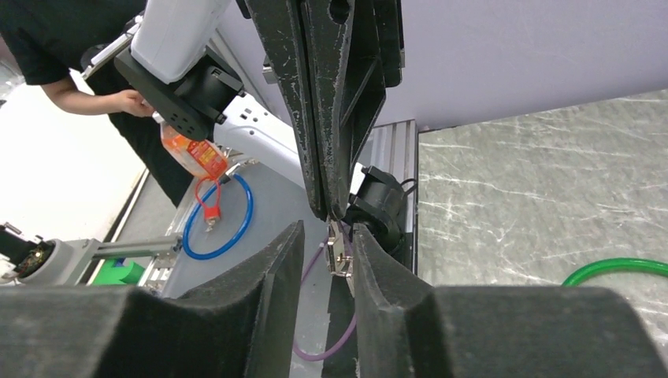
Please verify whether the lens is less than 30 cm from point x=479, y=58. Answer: no
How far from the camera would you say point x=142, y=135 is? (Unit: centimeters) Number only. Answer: 104.8
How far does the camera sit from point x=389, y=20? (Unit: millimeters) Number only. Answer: 154
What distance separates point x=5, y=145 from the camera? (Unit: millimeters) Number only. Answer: 1892
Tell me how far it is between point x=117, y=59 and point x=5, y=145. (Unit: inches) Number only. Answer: 88.2
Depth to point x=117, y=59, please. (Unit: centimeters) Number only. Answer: 35.9
